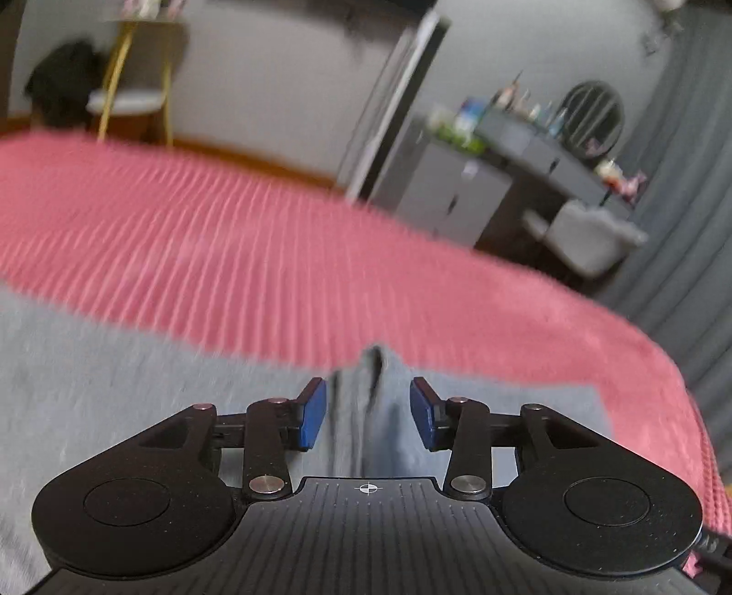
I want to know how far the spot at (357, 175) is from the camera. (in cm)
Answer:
139.7 cm
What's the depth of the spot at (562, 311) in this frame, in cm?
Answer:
47.7 cm
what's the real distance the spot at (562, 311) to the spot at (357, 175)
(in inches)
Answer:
44.8 in
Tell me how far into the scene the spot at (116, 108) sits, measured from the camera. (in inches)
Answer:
36.6 in
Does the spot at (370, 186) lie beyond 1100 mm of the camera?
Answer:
yes
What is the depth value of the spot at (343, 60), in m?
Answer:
1.256 m
